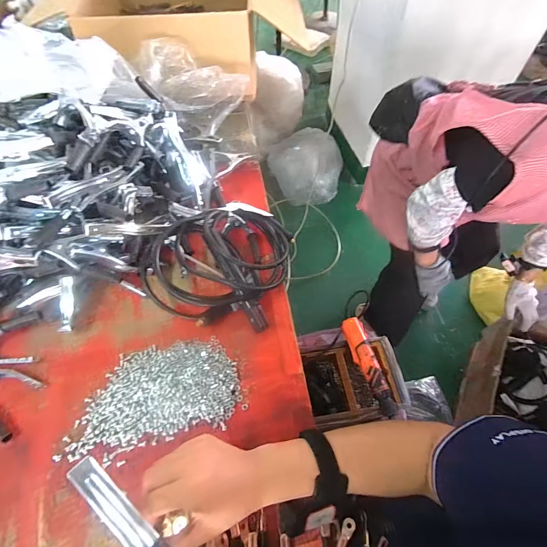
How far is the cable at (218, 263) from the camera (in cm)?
58.0
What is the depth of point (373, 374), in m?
0.745
